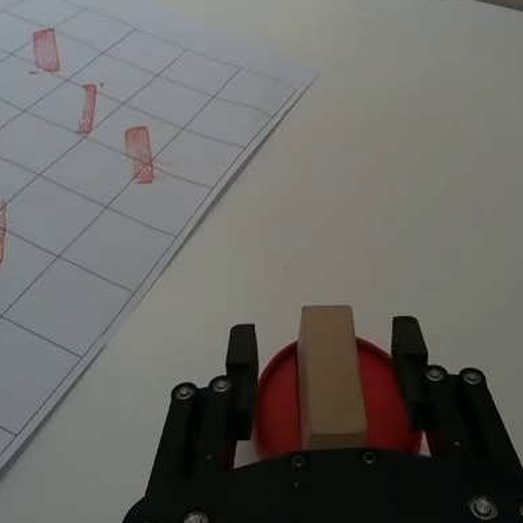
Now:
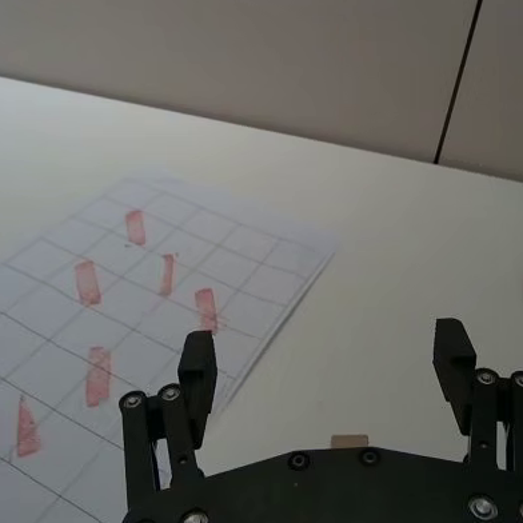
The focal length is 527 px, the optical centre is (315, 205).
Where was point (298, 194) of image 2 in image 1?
[262, 17]
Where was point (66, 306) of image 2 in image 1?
out of view
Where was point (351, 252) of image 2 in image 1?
[329, 87]
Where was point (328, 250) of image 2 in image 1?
[300, 83]
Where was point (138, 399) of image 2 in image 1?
on the gripper
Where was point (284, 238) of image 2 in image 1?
[244, 67]
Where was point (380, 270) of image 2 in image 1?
[365, 109]
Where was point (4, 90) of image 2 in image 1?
out of view
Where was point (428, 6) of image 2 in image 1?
out of view
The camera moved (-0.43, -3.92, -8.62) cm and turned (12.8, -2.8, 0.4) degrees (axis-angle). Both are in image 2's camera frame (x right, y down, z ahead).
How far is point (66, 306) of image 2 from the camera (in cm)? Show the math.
Same point in image 1: out of view, so can't triangulate
Depth ≈ 36.6 cm
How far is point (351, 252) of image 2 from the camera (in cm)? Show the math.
Same point in image 1: (329, 87)
Lens distortion: small
Without the rotation = (329, 87) rotated by (-12.8, 2.8, -0.4) degrees = (354, 206)
Shift in y = 206 − 252 = -46 px
Pixels from centre = 206 − 205 = 1 px
Depth = (focal length × move down − pixels from centre × move ahead) ÷ shift = (527 × (-3.92) − 1 × (-8.62)) ÷ (-46) = (-2065.84 − (-8.62)) ÷ (-46) = -2057.22 ÷ (-46) = 44.7 cm
